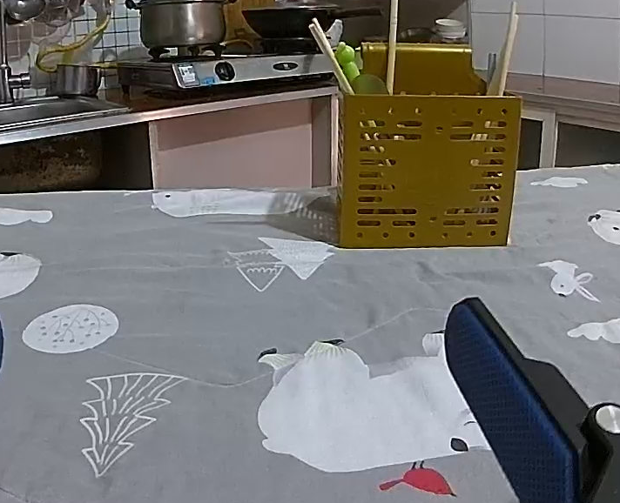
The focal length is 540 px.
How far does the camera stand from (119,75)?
4.763 feet

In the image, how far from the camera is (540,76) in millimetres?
1849

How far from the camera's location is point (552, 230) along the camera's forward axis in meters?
0.473

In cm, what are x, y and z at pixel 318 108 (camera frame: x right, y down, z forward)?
(2.8, -41.2, 152.6)

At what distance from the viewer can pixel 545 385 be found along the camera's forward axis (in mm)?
83

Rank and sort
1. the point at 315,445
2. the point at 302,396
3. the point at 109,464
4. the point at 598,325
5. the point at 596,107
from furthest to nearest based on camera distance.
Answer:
1. the point at 596,107
2. the point at 598,325
3. the point at 302,396
4. the point at 315,445
5. the point at 109,464

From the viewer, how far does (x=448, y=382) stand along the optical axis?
285 millimetres

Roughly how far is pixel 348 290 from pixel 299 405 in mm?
129

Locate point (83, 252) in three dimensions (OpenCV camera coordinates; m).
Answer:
(-0.185, 0.005, 0.416)

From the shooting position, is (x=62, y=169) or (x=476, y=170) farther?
(x=62, y=169)

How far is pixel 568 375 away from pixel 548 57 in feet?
6.248

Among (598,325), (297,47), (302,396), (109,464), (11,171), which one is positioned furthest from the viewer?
(297,47)

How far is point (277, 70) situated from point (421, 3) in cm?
100.8

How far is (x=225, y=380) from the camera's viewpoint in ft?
0.933

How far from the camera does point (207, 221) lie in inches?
19.17

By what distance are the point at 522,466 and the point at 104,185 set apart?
1366mm

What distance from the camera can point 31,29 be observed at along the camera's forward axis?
4.302 feet

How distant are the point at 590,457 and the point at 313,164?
1565mm

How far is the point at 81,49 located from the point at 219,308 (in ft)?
4.632

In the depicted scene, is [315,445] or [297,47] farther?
[297,47]

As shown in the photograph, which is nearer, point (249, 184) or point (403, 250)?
point (403, 250)

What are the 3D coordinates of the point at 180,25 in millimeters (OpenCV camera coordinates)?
(-335, -596, 1308)

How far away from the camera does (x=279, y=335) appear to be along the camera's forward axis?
327 millimetres
